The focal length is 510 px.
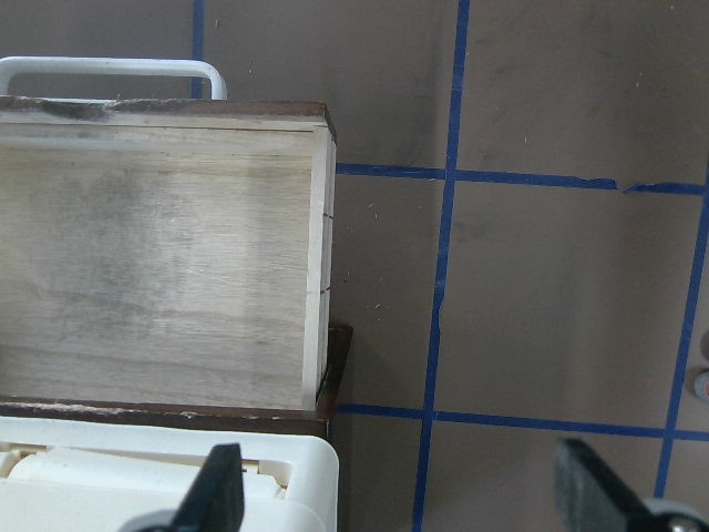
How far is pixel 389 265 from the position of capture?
500mm

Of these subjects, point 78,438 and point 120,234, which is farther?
point 120,234

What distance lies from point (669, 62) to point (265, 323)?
0.423 metres

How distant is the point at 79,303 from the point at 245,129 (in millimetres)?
189

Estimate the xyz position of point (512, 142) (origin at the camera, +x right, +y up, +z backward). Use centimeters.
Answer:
(14.5, 11.6, -47.7)

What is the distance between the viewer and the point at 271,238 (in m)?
0.382

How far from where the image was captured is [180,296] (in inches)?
15.24

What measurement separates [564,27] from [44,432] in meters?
0.507

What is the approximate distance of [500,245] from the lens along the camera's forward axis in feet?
1.613

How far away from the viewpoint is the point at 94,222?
1.274ft

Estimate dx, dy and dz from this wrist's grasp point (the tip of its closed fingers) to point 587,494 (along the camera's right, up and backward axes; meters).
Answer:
(0.044, 0.003, 0.036)

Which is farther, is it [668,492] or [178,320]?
[668,492]

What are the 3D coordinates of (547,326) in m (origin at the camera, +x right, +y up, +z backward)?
(0.186, -0.057, -0.500)

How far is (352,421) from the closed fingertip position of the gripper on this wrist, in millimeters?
378

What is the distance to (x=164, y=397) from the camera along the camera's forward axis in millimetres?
390

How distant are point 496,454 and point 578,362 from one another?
0.407 ft

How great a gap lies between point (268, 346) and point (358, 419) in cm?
18.2

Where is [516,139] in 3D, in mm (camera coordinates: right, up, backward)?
(149, 119, -477)

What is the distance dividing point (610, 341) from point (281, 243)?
337 millimetres

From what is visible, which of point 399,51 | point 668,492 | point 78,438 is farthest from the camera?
point 668,492

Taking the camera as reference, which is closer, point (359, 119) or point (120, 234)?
point (120, 234)

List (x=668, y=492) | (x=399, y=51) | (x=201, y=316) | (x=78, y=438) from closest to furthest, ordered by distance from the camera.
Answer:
1. (x=78, y=438)
2. (x=201, y=316)
3. (x=399, y=51)
4. (x=668, y=492)

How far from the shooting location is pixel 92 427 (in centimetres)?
30.0

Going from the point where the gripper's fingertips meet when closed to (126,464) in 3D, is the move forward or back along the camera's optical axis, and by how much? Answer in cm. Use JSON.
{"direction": "forward", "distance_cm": 10.5}

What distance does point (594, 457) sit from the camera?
13.1 centimetres

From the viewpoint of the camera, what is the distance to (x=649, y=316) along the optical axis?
49.4cm

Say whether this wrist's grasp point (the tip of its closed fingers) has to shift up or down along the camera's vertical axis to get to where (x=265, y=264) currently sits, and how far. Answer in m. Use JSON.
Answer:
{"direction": "up", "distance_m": 0.060}
